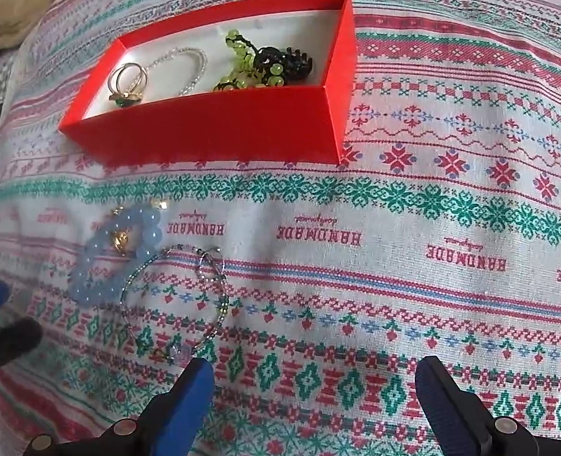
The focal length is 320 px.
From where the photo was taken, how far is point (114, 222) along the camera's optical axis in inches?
7.77

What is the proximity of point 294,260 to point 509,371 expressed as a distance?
4.55 inches

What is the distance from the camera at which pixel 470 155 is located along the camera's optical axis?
14.7 centimetres

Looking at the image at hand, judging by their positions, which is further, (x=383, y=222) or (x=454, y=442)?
(x=383, y=222)

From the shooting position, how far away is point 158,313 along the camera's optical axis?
0.160m

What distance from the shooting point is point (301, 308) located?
143 mm

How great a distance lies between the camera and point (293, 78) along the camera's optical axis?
14.6 cm

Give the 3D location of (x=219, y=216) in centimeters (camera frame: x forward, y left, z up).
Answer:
(17.4, 3.3, 0.7)

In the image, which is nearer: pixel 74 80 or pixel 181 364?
pixel 181 364

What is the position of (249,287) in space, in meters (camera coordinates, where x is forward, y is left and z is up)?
(0.155, 0.015, -0.029)

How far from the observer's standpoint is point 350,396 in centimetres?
11.6

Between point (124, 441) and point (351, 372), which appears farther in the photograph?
point (351, 372)

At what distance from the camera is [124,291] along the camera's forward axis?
0.174 m

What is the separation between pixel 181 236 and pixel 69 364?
0.112m

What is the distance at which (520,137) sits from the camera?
14.2 centimetres

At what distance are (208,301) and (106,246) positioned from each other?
3.59 inches

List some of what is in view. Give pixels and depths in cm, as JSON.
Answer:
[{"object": "patterned cloth", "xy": [471, 328], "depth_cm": 12.1}]

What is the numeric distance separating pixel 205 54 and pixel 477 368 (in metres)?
0.234
